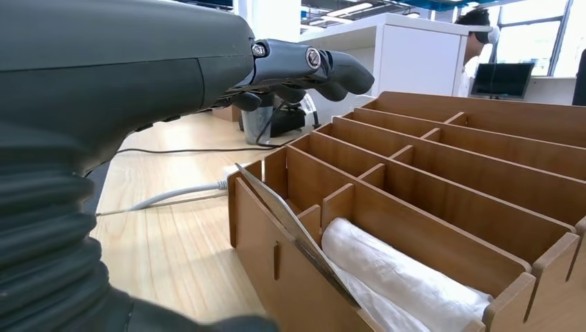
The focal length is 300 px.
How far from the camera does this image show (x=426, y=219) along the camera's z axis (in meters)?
0.135

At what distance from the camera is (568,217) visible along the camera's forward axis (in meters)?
0.125

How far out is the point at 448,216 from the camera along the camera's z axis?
0.151 metres

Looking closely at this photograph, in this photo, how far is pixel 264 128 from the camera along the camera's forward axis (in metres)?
0.668
